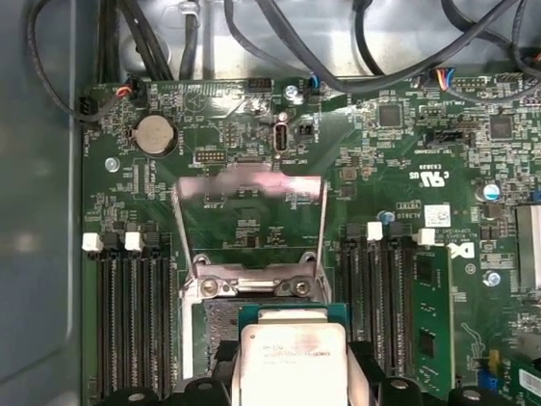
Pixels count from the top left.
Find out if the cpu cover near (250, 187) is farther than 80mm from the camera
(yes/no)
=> yes
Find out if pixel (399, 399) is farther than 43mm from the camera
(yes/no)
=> yes
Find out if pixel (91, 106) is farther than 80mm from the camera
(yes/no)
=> yes
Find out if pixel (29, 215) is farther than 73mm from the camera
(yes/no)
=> yes
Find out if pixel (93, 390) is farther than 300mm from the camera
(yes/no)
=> no
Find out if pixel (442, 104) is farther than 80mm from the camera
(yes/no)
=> yes
